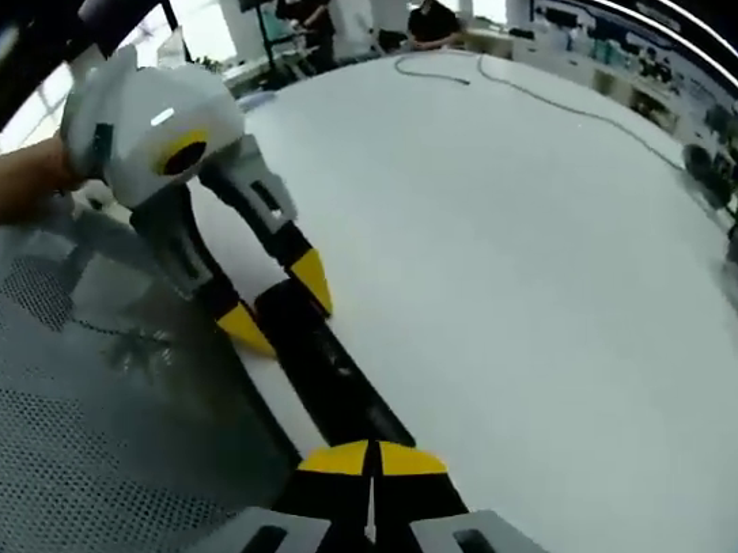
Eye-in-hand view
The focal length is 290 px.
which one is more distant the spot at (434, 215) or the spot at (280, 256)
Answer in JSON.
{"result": "spot at (434, 215)"}

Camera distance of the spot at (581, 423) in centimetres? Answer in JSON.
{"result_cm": 12.6}

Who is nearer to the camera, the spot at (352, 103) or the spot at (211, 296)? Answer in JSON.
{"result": "spot at (211, 296)"}

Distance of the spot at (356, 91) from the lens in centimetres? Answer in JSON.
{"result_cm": 53.6}

